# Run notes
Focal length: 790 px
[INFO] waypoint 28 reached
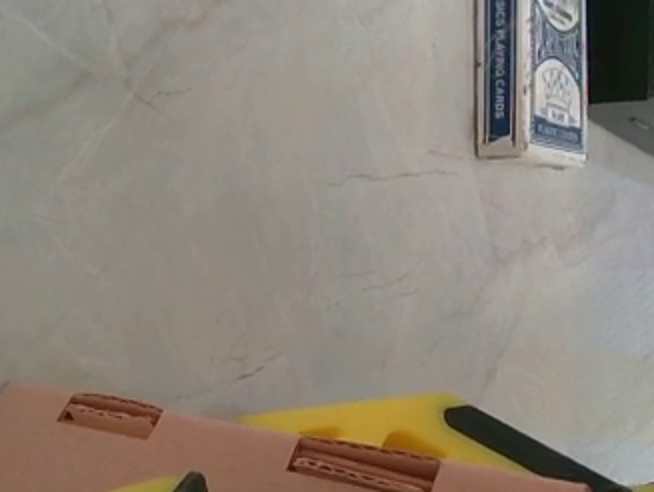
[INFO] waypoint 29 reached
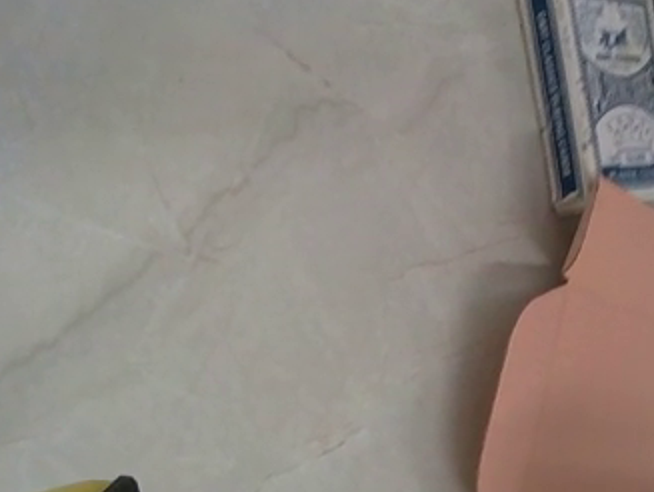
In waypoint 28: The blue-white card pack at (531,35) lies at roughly 10.6 inches from the camera.
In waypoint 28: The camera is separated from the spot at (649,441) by 18.8 inches.
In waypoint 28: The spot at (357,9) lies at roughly 8.6 inches from the camera.
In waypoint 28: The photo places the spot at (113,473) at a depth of 4.7 inches.
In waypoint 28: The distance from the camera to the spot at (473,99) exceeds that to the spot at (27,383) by 5.2 inches.
